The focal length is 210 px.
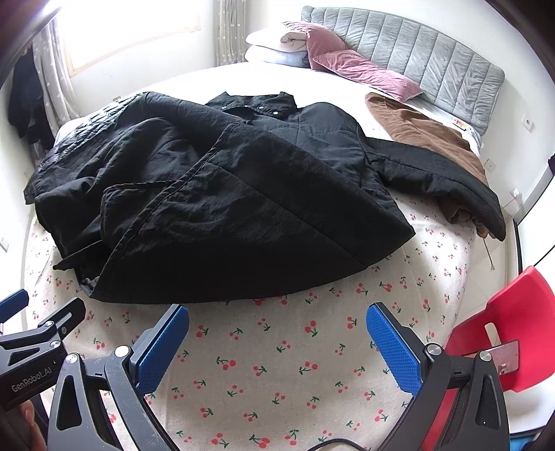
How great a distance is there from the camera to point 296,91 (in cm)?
67.7

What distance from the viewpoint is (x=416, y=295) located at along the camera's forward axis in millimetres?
226

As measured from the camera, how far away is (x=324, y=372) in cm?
17.3

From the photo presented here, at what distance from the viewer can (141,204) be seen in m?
0.21

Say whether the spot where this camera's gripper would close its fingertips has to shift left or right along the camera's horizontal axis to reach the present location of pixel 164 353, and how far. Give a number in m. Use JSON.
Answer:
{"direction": "left", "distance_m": 0.052}

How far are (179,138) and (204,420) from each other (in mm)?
401

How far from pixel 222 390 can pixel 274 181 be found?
7.47 inches

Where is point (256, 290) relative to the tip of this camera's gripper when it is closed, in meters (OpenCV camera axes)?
(-0.021, 0.006, 0.062)

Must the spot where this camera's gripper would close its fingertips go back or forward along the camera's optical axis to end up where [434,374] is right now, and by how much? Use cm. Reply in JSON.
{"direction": "back", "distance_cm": 8.0}

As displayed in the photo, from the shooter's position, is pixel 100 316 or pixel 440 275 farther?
pixel 440 275

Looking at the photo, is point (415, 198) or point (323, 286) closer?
point (323, 286)

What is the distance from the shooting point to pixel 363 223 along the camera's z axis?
19.5 cm

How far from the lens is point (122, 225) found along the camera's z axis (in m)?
0.19

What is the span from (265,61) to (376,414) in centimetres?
188.2

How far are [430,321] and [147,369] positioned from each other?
0.926 feet

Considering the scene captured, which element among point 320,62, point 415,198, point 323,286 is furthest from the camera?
point 320,62

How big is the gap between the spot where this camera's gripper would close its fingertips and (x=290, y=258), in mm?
55

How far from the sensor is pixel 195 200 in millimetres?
149

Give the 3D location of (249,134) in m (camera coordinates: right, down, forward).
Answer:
(-0.027, -0.101, 0.180)

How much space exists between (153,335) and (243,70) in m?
1.41

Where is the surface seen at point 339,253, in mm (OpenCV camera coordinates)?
(56, 9, 192)

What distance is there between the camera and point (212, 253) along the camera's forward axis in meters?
0.15

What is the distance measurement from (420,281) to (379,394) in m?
0.16

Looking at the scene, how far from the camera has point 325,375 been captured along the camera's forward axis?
0.17m

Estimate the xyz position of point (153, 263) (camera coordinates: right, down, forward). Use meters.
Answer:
(-0.090, 0.014, 0.135)

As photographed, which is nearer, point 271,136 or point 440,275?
point 271,136

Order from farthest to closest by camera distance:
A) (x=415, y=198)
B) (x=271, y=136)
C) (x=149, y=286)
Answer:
(x=415, y=198) > (x=271, y=136) > (x=149, y=286)
